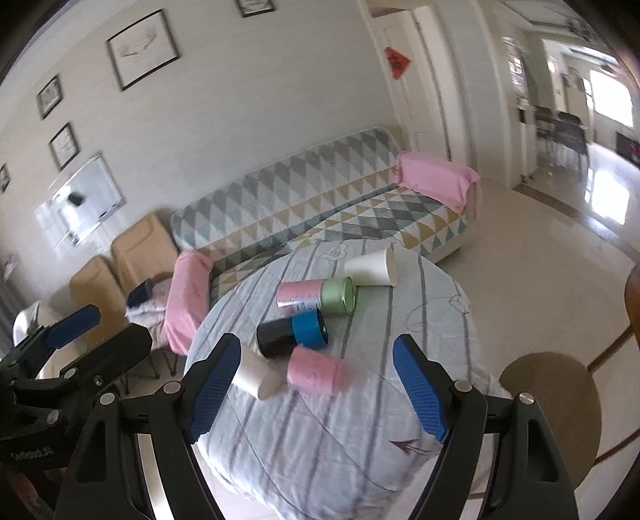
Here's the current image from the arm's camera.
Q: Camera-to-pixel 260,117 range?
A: 131.6 cm.
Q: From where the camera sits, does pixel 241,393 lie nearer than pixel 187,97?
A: Yes.
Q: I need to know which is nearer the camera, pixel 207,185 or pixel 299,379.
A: Pixel 299,379.
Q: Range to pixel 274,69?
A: 117.3 cm.
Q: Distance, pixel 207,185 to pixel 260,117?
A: 56.0 cm.
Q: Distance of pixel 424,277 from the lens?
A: 43.6 cm.
